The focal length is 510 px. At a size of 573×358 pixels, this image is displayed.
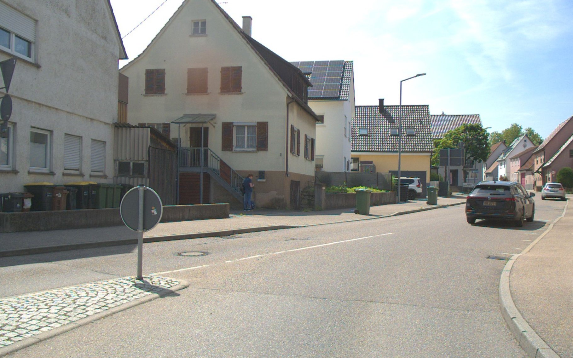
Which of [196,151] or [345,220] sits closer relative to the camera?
[345,220]

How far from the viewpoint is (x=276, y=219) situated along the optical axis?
1818 cm

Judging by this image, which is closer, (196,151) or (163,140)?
(163,140)

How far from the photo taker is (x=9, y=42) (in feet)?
47.6

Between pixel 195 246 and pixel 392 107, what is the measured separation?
42.9m

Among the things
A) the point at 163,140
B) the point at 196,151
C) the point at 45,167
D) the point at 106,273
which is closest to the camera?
the point at 106,273

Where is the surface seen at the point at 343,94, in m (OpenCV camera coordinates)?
(4.05, -5.68, 35.85)

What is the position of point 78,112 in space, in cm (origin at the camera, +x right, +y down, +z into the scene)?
(-717, -216, 1758)

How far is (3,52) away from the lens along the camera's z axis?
1346cm

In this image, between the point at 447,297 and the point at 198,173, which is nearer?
the point at 447,297

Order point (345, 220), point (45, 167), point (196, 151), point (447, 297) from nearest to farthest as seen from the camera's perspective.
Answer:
1. point (447, 297)
2. point (45, 167)
3. point (345, 220)
4. point (196, 151)

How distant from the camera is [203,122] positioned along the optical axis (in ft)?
77.9

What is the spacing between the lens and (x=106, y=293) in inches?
237

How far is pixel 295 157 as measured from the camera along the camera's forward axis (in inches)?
1042

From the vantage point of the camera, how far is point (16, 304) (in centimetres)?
547

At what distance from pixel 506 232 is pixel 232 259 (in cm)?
944

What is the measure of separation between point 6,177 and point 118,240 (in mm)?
4687

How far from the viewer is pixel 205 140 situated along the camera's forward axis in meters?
25.4

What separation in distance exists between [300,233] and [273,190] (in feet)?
34.6

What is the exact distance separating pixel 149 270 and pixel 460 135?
60976 mm

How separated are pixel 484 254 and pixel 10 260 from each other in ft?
29.9

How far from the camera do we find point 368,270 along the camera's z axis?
8.30 m

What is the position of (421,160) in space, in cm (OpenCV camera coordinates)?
(1251, -167, 4714)
